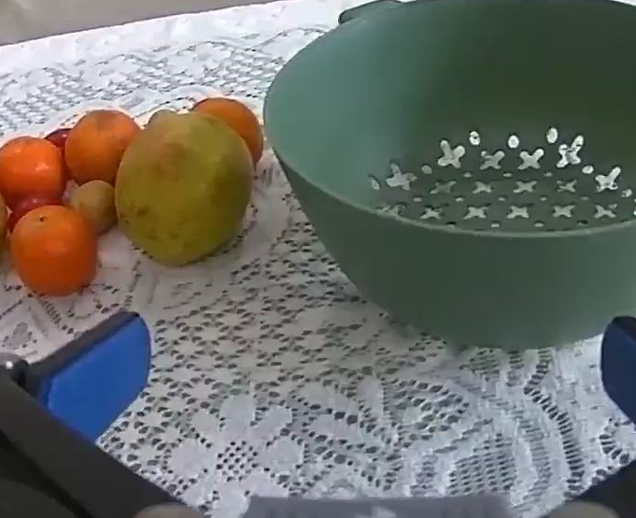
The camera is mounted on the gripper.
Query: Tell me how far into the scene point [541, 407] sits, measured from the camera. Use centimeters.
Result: Depth: 24.0 centimeters.
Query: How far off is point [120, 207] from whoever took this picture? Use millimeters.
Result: That's 315 millimeters.
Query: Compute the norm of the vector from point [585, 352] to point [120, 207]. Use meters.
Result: About 0.211 meters, straight-line.
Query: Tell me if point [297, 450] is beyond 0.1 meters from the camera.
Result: yep
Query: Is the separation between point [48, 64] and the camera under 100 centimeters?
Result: yep
